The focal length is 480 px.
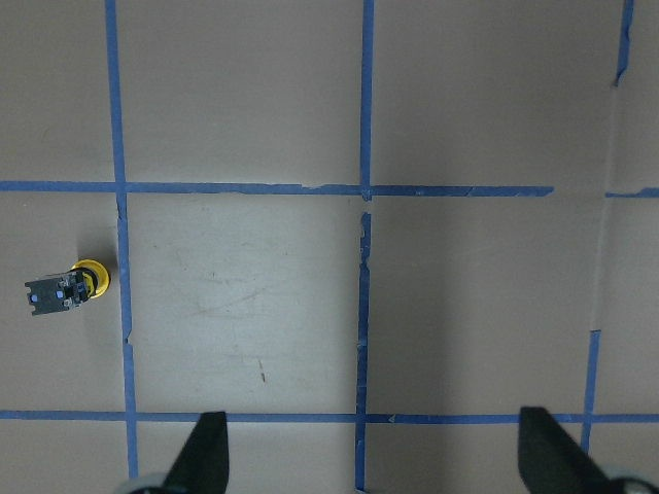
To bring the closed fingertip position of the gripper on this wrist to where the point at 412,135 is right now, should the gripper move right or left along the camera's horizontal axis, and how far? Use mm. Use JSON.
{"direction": "right", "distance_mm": 65}

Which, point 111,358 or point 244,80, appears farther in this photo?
point 111,358

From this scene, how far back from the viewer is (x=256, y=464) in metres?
0.51

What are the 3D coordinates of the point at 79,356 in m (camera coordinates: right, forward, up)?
(-0.260, 0.491, -0.111)

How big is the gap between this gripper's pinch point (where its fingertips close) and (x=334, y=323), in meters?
0.33

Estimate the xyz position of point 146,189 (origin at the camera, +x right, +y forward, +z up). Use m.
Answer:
(-0.181, 0.466, 0.058)

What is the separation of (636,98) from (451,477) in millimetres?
428

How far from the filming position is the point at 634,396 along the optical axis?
19.80 inches

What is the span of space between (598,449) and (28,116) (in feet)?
2.21

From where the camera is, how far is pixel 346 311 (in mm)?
486

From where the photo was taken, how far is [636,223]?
0.48 meters

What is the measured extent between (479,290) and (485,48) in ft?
0.77

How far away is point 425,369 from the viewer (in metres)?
0.50

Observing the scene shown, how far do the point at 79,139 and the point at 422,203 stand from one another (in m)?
0.34

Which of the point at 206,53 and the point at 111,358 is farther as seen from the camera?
the point at 111,358

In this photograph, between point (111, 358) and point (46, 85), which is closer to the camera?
point (46, 85)

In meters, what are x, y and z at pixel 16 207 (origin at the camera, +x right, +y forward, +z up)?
(-0.310, 0.468, 0.041)

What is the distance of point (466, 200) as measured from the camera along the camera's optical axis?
1.544ft

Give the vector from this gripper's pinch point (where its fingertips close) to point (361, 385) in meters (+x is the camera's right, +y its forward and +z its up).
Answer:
(0.018, 0.338, -0.085)

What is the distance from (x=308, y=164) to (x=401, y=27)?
0.504 ft

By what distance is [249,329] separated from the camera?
19.22 inches

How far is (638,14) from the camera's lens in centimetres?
44.7

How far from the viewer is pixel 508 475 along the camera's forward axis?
1.689 feet

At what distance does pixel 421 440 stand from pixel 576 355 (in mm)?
184

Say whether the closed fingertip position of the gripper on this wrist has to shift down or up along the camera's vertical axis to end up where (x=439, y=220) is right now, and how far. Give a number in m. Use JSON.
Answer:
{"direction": "up", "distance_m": 0.085}
